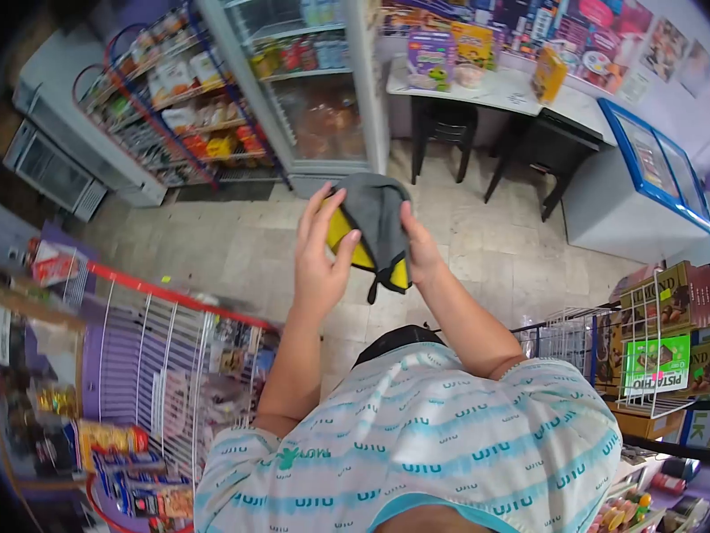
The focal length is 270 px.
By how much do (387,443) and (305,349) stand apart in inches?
6.18

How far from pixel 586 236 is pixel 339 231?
188.6 cm

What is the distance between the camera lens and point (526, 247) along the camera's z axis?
147.0 centimetres

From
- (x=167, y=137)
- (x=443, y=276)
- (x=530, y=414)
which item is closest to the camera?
(x=530, y=414)

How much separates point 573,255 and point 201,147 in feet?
8.167

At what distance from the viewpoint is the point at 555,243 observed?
1431 mm

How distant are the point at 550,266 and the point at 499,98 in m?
1.049

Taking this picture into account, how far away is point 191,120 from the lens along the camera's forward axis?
1.188 metres

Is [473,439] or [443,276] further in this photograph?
[443,276]

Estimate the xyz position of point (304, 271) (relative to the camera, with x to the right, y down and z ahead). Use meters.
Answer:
(-0.057, 0.006, 0.305)

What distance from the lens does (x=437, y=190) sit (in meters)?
1.685

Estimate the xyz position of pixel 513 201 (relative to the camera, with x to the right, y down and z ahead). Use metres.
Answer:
(1.056, -0.445, 1.571)

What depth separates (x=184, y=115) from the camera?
1150 millimetres

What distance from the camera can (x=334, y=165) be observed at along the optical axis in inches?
53.32

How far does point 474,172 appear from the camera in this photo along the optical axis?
5.523 feet

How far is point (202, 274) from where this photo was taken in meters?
1.709

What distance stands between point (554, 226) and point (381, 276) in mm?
1735

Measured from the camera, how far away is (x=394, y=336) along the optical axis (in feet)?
1.983

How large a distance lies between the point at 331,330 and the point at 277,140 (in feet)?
3.470

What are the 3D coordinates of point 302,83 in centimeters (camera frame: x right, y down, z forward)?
(-25.8, -84.5, 104.6)

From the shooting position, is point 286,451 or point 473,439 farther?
point 286,451

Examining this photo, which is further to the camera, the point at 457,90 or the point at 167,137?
the point at 167,137

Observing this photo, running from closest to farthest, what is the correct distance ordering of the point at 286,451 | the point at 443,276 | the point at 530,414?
the point at 530,414
the point at 286,451
the point at 443,276
